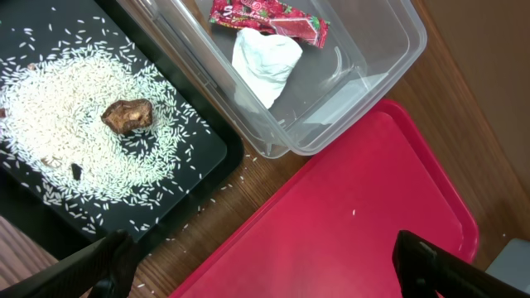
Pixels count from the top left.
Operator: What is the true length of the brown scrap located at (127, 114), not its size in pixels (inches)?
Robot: About 1.8 in
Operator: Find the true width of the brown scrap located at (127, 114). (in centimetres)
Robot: About 3.1 cm
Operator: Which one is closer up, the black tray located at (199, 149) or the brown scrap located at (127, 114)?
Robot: The brown scrap
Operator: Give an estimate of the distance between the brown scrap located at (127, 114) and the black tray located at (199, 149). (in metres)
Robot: About 0.079 m
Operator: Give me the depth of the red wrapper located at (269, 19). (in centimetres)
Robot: About 29.9 cm
